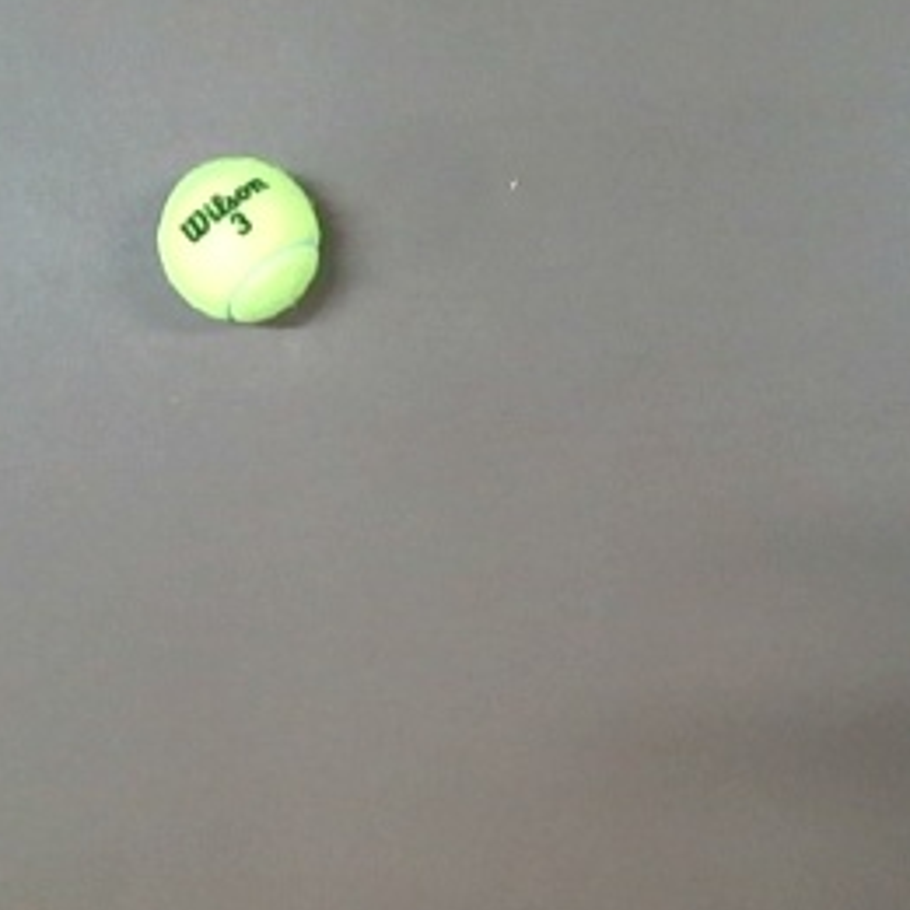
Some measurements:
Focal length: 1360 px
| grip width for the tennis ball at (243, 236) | 6.7 cm. |
